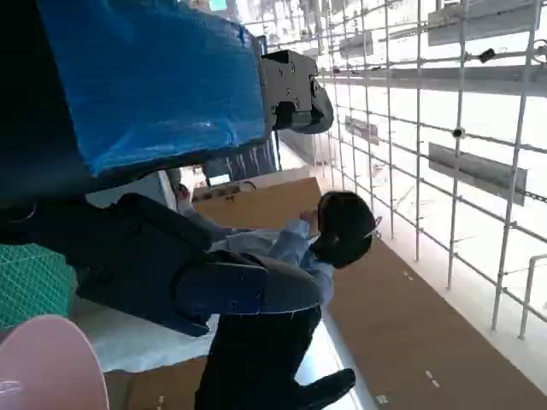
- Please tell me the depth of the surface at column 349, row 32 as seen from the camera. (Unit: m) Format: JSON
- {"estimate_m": 4.220}
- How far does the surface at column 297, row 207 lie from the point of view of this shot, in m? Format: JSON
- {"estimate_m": 3.824}
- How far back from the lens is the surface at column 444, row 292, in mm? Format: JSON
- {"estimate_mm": 2984}
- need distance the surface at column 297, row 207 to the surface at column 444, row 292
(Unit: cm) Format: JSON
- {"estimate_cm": 169.5}
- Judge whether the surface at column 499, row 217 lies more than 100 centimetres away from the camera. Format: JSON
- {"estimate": true}
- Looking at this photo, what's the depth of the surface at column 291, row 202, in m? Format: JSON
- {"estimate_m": 3.846}
